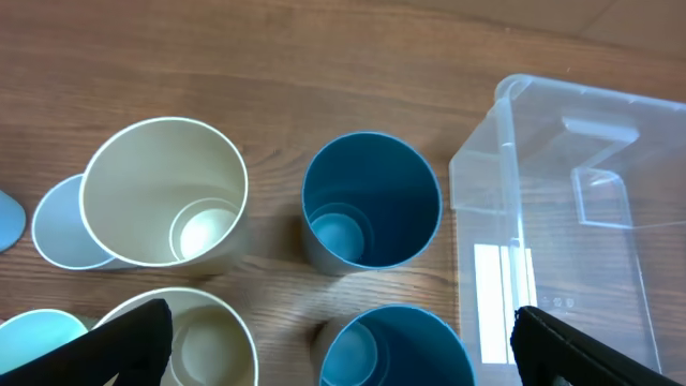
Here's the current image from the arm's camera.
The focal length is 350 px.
Input: Which way would a fan aimed from the blue cup near (372, 202) at the beige cup near (163, 194) push the air, right or left as seen by the camera?
Output: left
Input: If a scanner read the photo column by column starting from the right, which would it reach first: the blue cup near (372, 202) or the beige cup near (163, 194)?
Output: the blue cup
